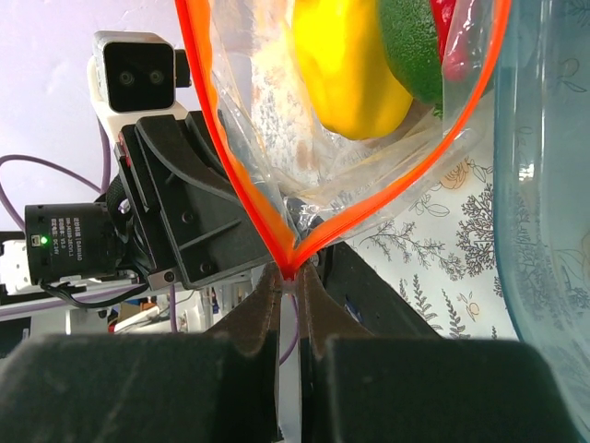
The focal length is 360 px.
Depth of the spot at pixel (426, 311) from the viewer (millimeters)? 269 millimeters
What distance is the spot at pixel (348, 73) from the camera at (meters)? 0.218 meters
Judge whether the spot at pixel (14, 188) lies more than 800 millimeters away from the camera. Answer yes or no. No
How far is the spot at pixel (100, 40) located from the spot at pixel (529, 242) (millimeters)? 261 millimeters
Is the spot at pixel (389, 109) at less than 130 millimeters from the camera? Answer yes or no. No
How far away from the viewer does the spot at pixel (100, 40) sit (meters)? 0.205 meters
